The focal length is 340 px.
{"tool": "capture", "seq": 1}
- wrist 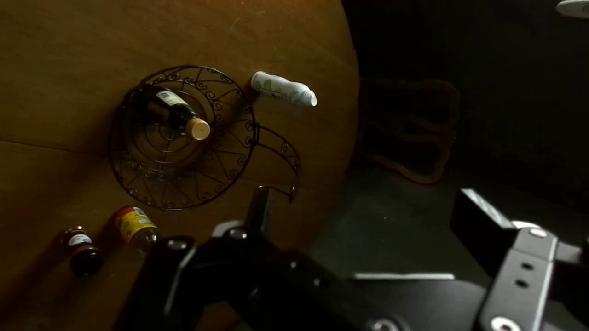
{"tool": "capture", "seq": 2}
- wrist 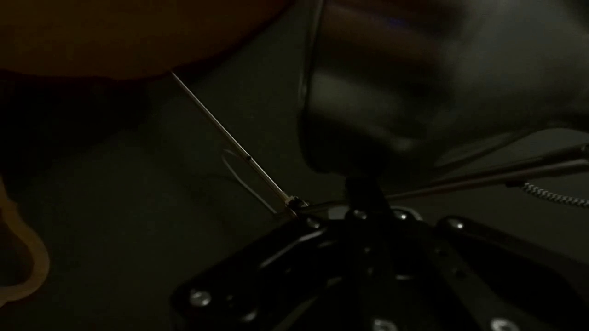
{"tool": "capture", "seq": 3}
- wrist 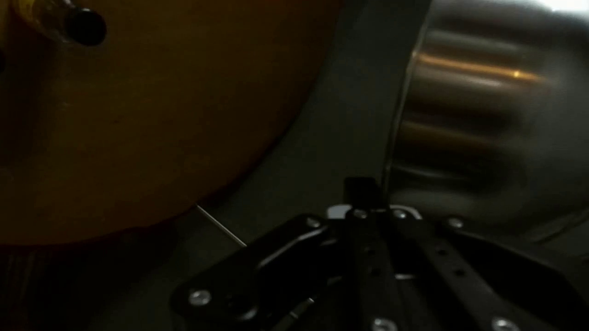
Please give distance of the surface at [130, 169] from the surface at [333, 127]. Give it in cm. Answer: The estimated distance from the surface at [333, 127] to the surface at [130, 169] is 56.5cm.
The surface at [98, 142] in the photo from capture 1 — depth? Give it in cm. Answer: The surface at [98, 142] in the photo from capture 1 is at a depth of 65.9cm.
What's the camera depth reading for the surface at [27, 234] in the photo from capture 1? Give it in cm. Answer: The camera is separated from the surface at [27, 234] in the photo from capture 1 by 63.4cm.
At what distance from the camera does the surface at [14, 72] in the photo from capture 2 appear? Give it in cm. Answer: From where the picture was taken, the surface at [14, 72] in the photo from capture 2 is about 61.0cm away.
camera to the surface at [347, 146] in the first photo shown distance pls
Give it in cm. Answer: The camera depth at the surface at [347, 146] in the first photo shown is 123.2cm.
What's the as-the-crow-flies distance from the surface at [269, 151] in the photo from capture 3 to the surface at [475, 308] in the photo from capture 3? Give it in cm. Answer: The Euclidean distance from the surface at [269, 151] in the photo from capture 3 to the surface at [475, 308] in the photo from capture 3 measures 96.8cm.
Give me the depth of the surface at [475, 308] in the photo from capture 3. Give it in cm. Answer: The surface at [475, 308] in the photo from capture 3 appears at a camera distance of 7.3cm.
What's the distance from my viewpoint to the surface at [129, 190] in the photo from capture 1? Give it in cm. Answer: The surface at [129, 190] in the photo from capture 1 is at a depth of 73.4cm.
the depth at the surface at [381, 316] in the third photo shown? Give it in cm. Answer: From the lens, the surface at [381, 316] in the third photo shown is about 7.1cm away.
